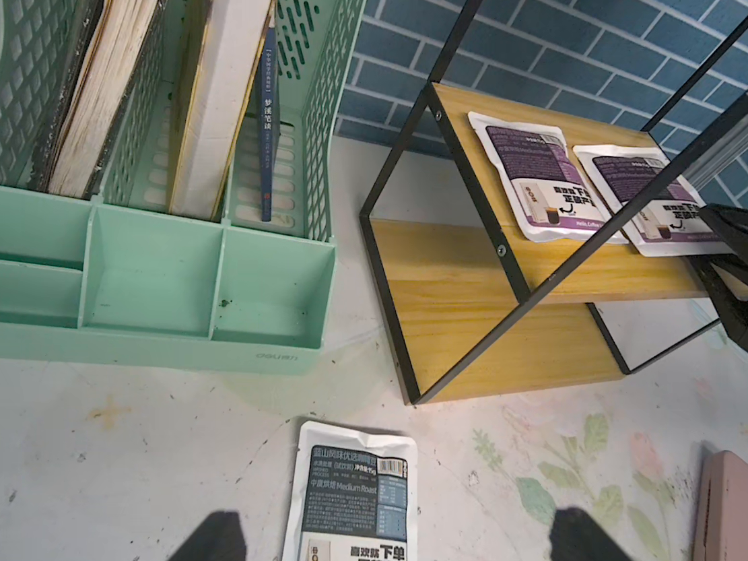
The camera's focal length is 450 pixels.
Input: For alignment with the grey-blue pouch at pixel <355, 485>, what lateral step should the arm take?
Output: Roughly 2.9 centimeters left for the grey-blue pouch at pixel <355, 485>.
